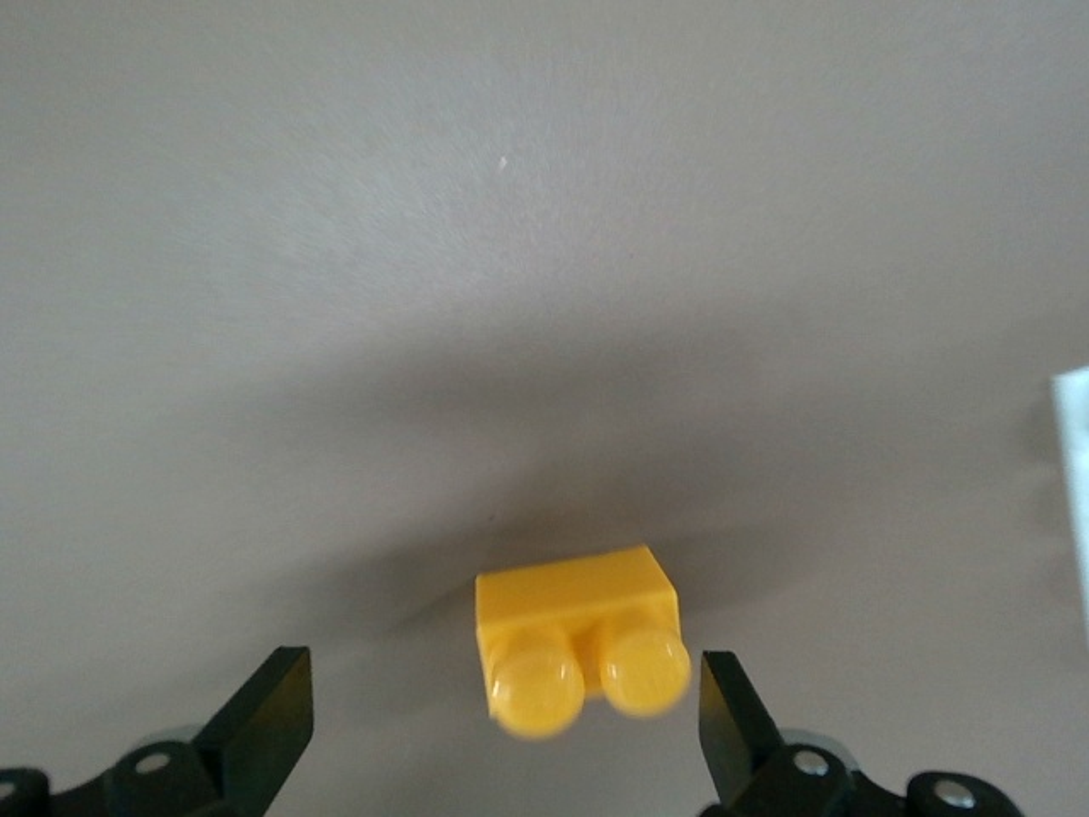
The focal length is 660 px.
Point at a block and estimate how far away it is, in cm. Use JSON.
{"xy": [572, 630], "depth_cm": 20.0}
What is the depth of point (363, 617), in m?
0.230
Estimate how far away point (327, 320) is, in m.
0.211
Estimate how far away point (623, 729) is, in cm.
25.1
